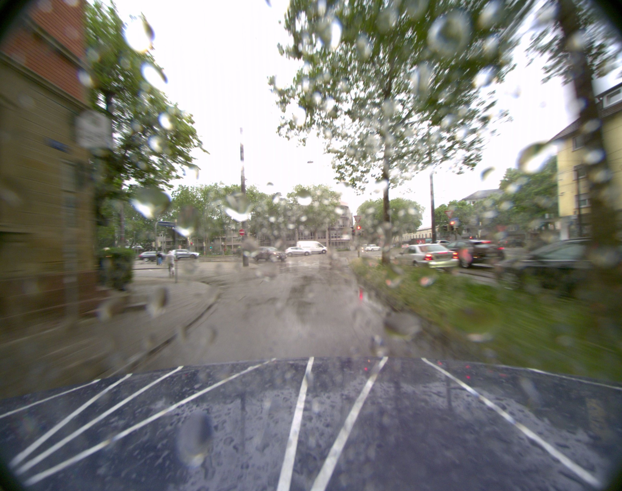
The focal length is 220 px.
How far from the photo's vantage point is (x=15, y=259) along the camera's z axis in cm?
361

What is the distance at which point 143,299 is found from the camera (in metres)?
7.54

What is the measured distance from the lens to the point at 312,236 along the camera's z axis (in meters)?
77.7

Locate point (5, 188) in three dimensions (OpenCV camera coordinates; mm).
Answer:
(-4996, -966, 3556)

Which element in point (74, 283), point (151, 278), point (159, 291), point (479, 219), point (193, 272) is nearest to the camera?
point (74, 283)

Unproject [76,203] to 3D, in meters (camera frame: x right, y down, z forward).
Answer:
(-4.99, -0.94, 4.62)

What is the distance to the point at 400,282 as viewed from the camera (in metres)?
6.59

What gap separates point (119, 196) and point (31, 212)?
25.5 feet

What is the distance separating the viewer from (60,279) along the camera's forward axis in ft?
14.0

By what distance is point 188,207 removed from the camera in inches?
2211

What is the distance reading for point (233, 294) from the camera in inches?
328

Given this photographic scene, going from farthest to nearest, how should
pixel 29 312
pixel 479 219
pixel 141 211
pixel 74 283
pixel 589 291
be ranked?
pixel 141 211 > pixel 479 219 > pixel 74 283 > pixel 29 312 > pixel 589 291

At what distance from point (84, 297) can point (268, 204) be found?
63.9 m

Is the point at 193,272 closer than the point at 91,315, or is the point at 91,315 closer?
the point at 91,315

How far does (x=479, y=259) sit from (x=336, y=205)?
4897cm

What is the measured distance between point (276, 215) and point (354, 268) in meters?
54.4

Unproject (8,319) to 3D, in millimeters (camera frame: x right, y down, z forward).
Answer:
(-4858, 1145, 3497)

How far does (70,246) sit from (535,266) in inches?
417

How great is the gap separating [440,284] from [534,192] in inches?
1342

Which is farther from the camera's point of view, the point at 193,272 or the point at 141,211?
the point at 141,211

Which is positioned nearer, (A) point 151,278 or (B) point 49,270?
(B) point 49,270

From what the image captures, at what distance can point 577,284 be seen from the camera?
8.43ft

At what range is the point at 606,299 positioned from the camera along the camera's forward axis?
7.81 feet
